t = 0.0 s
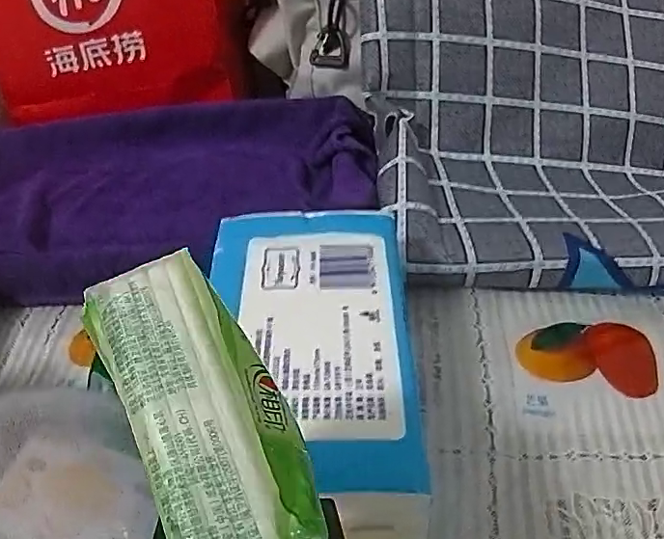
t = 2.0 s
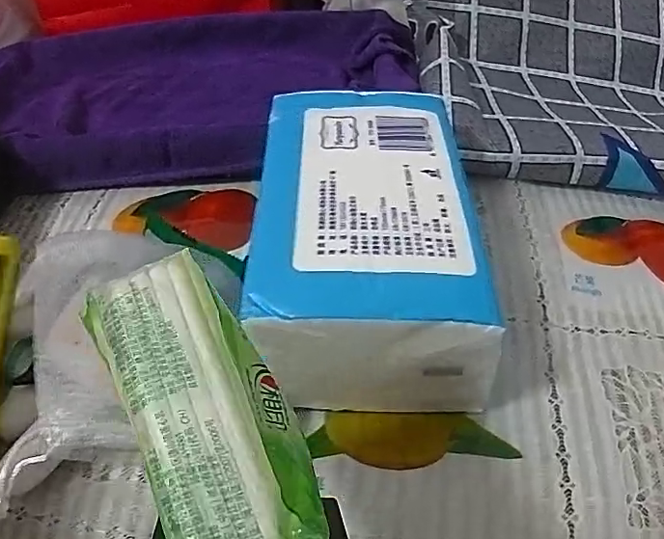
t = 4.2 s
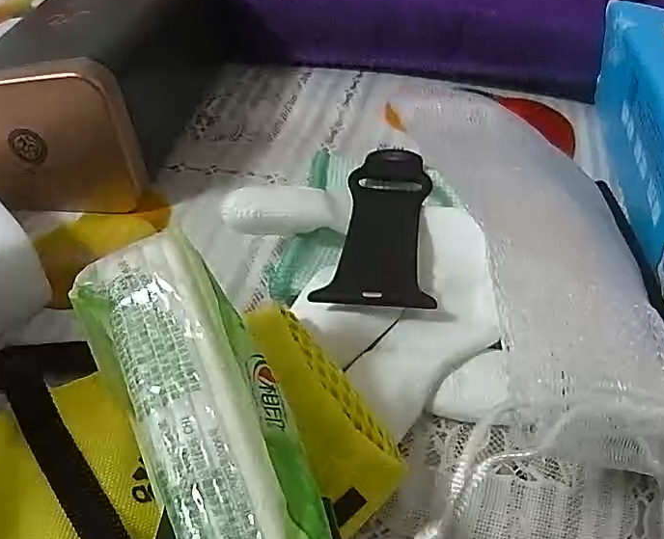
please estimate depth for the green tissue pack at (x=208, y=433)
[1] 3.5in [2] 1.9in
1
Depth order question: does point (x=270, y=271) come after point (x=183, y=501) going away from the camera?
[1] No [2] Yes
2
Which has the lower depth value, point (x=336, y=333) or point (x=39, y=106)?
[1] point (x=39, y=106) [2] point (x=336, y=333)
2
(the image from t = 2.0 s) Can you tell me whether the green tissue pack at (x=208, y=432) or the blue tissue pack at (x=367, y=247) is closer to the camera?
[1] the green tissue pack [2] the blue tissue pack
1
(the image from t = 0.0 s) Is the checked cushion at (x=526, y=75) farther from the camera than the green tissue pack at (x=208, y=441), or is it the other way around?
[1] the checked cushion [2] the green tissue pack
1
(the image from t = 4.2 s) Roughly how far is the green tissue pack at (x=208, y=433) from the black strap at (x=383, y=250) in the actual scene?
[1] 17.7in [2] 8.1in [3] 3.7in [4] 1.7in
3
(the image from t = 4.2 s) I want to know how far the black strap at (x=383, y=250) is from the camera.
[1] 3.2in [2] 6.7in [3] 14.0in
2
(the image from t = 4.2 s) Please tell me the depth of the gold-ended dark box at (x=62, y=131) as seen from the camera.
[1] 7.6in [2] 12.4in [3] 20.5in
1
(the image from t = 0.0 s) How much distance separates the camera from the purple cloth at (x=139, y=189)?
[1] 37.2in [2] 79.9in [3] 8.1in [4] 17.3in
4
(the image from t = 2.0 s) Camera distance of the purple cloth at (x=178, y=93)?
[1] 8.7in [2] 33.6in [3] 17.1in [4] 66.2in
3
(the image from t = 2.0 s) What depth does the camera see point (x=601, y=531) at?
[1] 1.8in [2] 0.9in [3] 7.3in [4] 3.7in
3
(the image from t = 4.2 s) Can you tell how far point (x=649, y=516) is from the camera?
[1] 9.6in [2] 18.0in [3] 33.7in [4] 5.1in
4
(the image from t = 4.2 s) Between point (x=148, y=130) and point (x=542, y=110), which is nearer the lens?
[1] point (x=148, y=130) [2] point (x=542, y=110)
1
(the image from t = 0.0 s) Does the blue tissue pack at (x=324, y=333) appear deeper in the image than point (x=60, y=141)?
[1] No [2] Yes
1
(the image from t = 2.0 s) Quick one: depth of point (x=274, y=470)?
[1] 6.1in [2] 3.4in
2
